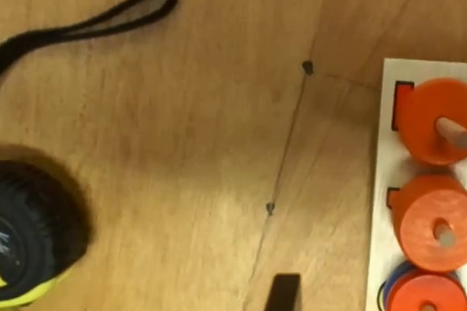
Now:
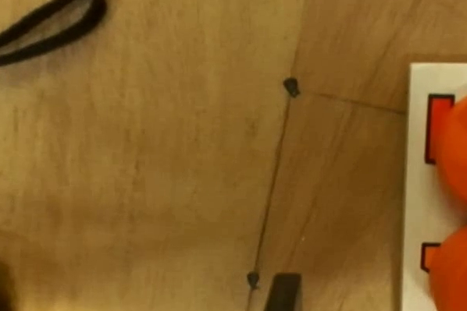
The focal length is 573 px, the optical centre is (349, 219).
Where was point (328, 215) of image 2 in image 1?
[328, 163]
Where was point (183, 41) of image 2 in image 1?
[231, 29]
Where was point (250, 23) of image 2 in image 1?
[281, 19]
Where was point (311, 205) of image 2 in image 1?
[316, 155]
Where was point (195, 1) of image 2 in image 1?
[242, 0]
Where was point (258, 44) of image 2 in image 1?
[286, 35]
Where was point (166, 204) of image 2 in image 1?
[210, 148]
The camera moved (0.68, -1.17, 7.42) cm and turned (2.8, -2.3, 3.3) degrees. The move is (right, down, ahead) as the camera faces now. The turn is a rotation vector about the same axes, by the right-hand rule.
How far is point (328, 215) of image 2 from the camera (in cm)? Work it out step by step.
Match in image 1: (328, 163)
Lens distortion: small
Without the rotation = (328, 163) rotated by (-2.8, 2.3, -3.3) degrees = (349, 192)
Disparity in y = 192 − 215 = -23 px
Pixels from centre = 192 − 219 = -27 px
Depth = (focal length × move down − pixels from centre × move ahead) ÷ disparity = (573 × (-1.17) − (-27) × 7.42) ÷ (-23) = (-670.41 − (-200.34)) ÷ (-23) = -470.07 ÷ (-23) = 20.4 cm
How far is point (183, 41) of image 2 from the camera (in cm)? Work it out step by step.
Match in image 1: (231, 29)
Lens distortion: small
Without the rotation = (231, 29) rotated by (-2.8, 2.3, -3.3) degrees = (247, 67)
Disparity in x = 247 − 183 = 64 px
Pixels from centre = 247 − 349 = -102 px
Depth = (focal length × move right − pixels from centre × move ahead) ÷ disparity = (573 × 0.68 − (-102) × 7.42) ÷ 64 = (389.64 − (-756.84)) ÷ 64 = 1146.48 ÷ 64 = 17.9 cm
